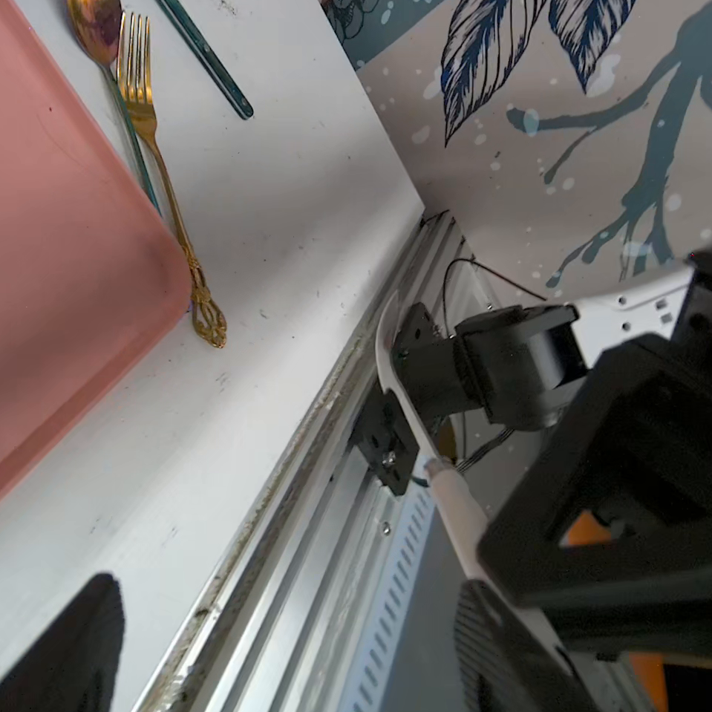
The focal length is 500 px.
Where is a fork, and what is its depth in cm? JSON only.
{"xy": [136, 59], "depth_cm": 33.3}
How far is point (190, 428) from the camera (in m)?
0.292
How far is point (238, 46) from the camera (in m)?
0.438
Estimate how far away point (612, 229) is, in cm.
63.1
